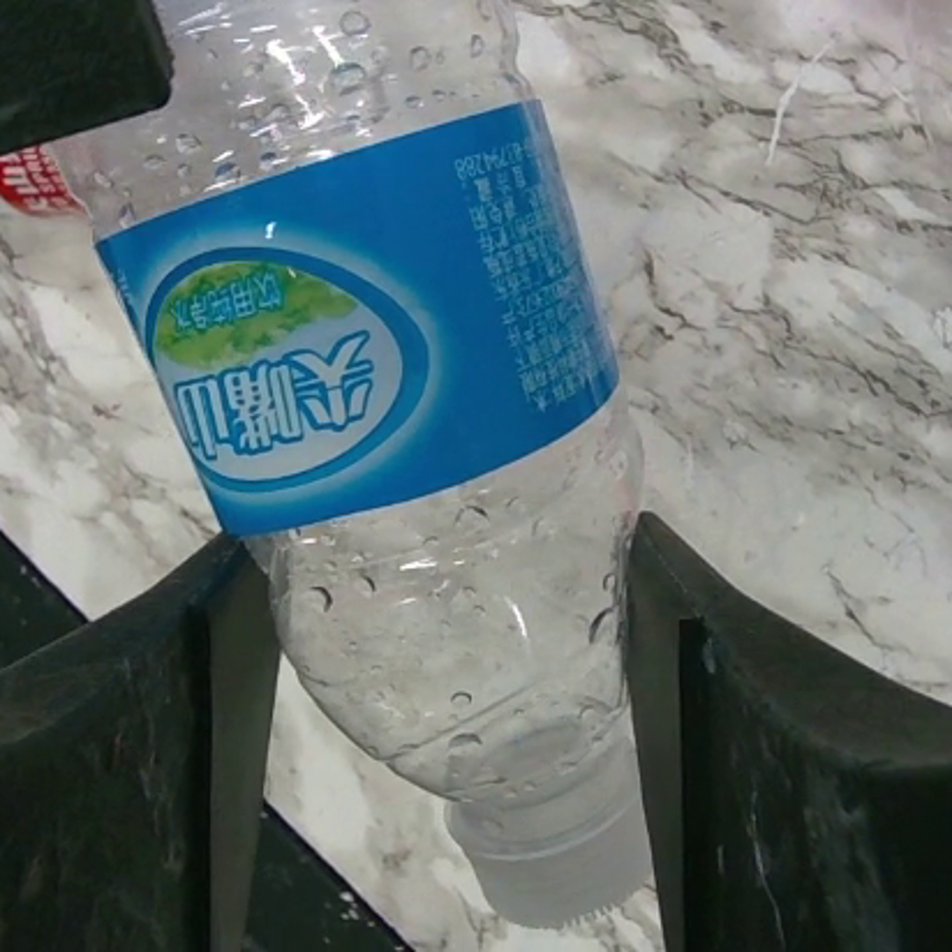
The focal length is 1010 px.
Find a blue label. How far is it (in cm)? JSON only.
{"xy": [377, 345], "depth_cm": 10.8}
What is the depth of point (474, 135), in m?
0.111
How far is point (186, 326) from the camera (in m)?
0.111
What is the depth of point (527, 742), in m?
0.126
